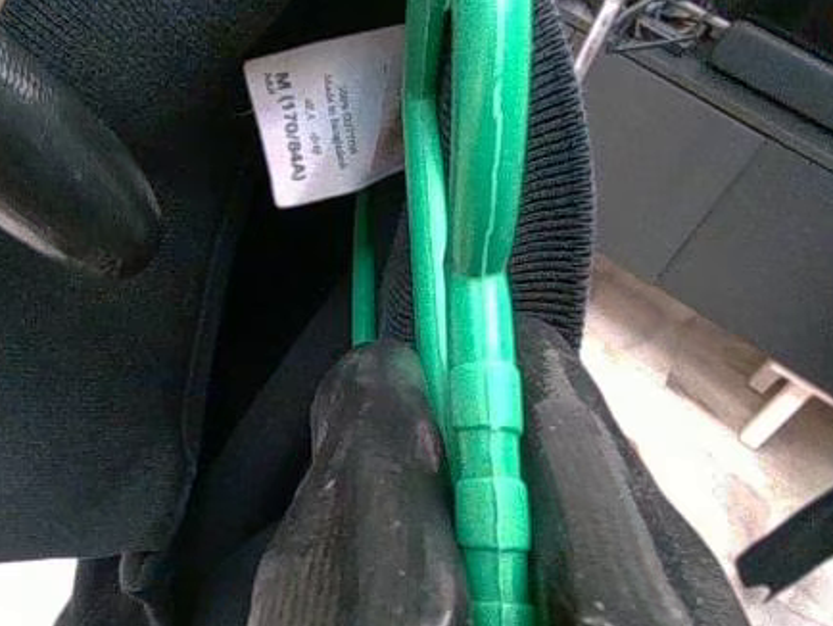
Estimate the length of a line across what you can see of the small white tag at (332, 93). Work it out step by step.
Actual size ≈ 2.4 cm
Endpoints: (320, 41), (356, 192)
Size in pixels = √((356 − 320)² + (192 − 41)²) = 155 px
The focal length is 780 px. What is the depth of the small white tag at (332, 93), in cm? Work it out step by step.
Depth = focal length × actual size ÷ size in pixels = 780 × 2.4 ÷ 155 = 12.1 cm
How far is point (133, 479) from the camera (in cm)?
17.1
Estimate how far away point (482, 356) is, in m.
0.071
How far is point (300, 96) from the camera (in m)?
0.122
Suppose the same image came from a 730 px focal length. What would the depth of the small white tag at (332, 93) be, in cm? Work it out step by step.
Depth = focal length × actual size ÷ size in pixels = 730 × 2.4 ÷ 155 = 11.3 cm
